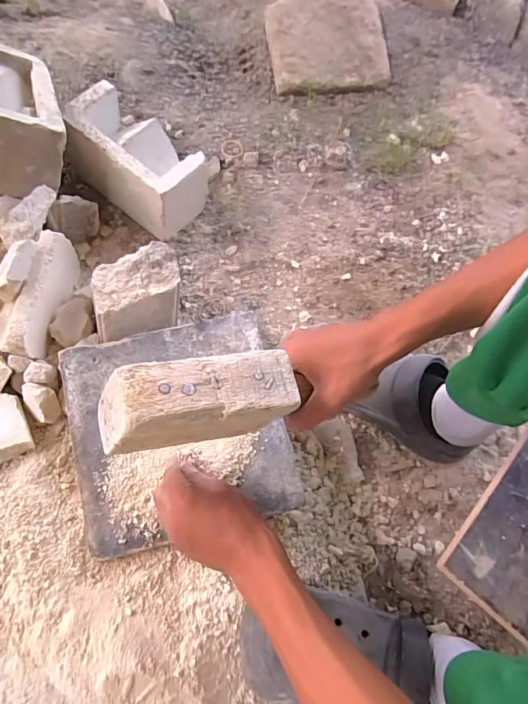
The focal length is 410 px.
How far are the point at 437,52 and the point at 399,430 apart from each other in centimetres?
72.0

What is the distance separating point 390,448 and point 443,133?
1.845 ft

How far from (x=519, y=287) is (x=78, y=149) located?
0.58m

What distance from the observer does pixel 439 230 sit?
0.72 metres

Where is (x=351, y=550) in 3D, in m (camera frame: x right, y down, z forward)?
(0.103, 0.243, 0.482)

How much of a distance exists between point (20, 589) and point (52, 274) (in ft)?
1.20

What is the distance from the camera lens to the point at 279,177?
0.72m

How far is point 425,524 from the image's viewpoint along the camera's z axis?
21.46 inches

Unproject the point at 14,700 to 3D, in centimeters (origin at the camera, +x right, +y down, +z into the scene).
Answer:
(-22.8, 31.9, 31.8)

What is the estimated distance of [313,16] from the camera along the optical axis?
789 millimetres

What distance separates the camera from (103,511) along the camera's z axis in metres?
0.41

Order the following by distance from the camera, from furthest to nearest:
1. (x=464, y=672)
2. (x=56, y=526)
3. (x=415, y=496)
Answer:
(x=415, y=496)
(x=56, y=526)
(x=464, y=672)

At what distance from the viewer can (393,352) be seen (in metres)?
0.36

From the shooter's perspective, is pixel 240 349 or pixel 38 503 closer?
pixel 38 503

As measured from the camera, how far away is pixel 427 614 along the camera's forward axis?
0.49 metres

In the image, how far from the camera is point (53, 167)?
54.1 centimetres

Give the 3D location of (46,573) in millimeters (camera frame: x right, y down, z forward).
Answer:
(-222, 227, 373)

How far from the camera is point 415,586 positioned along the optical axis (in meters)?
0.50

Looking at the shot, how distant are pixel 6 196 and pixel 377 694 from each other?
666 millimetres

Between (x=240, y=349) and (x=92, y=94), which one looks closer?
(x=240, y=349)

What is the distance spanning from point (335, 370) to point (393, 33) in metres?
0.76

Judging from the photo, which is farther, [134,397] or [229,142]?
[229,142]

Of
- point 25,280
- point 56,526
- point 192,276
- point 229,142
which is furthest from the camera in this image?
point 229,142
